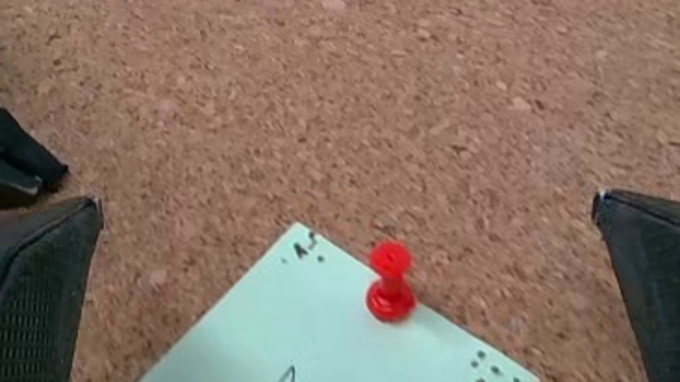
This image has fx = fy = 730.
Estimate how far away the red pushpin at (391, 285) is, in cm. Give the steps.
Physical span ≈ 1.4 cm
Edge pixels: (391, 240), (391, 321)
Apparent span = 321 - 240 = 81 px
Distance from the camera = focal length · physical span / apparent span = 730 · 1.4 / 81 = 12.6 cm
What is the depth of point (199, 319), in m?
0.125
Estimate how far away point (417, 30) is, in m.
0.174
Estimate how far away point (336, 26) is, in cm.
17.7
